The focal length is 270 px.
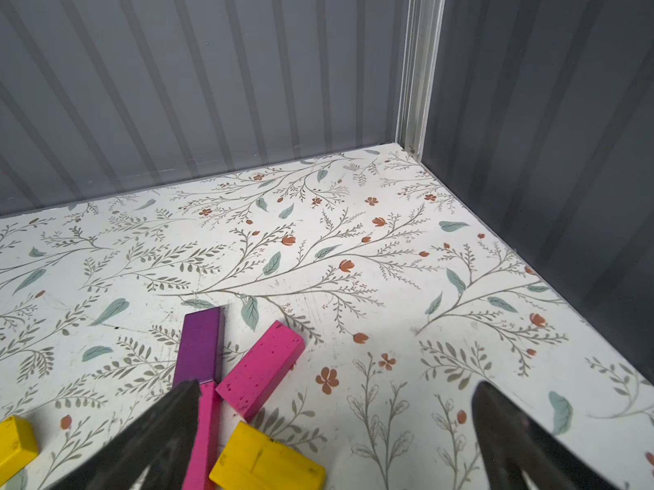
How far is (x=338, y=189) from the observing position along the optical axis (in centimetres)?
37.8

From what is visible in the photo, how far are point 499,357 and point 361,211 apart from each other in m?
0.200

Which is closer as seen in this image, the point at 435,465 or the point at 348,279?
the point at 435,465

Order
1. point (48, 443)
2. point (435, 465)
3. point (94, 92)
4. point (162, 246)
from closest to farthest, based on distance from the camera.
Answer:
1. point (435, 465)
2. point (48, 443)
3. point (162, 246)
4. point (94, 92)

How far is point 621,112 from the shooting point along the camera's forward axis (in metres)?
0.203

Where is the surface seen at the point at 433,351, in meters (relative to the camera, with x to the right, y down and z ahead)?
(0.083, 0.076, 0.210)

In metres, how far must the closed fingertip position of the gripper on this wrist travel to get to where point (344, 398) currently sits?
0.109

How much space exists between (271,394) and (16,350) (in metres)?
0.222

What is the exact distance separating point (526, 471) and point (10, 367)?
1.126ft

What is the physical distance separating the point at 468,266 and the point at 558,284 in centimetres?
10.8

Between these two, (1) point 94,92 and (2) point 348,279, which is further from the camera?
(1) point 94,92

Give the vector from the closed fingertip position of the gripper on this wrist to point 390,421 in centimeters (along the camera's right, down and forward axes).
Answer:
(3.7, 5.8, 8.4)

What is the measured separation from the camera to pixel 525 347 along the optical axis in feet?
0.677

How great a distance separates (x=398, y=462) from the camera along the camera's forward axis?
0.542 ft

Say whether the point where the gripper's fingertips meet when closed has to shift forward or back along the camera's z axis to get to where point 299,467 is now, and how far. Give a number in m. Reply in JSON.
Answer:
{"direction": "forward", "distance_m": 0.060}

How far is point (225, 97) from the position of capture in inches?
15.23

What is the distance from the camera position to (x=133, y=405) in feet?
0.658

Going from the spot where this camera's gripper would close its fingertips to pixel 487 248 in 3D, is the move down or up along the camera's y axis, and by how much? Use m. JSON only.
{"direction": "up", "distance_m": 0.046}

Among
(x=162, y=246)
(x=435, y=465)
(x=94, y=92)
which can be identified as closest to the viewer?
(x=435, y=465)

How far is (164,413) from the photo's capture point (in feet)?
0.267

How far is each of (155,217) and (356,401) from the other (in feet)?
1.063

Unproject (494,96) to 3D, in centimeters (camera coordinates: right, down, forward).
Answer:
(19.6, -16.3, 31.1)

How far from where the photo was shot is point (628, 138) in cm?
20.4

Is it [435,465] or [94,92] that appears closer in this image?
[435,465]

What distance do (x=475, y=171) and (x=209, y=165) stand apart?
15.39 inches

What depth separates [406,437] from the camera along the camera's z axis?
0.173 meters

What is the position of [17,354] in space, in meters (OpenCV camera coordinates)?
(-0.253, 0.084, 0.236)
